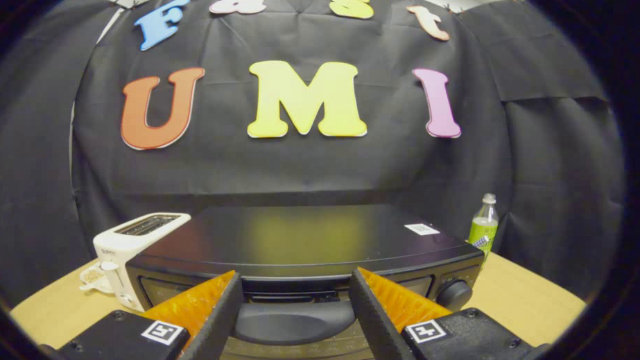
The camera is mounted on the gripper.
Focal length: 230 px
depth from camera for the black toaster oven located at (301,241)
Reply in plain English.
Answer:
Its depth is about 0.21 metres.
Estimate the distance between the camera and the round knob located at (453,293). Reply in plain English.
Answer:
Close to 0.15 metres.
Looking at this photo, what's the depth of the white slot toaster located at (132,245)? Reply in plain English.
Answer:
I'd estimate 0.22 metres.
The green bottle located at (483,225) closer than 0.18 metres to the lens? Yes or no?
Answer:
No.
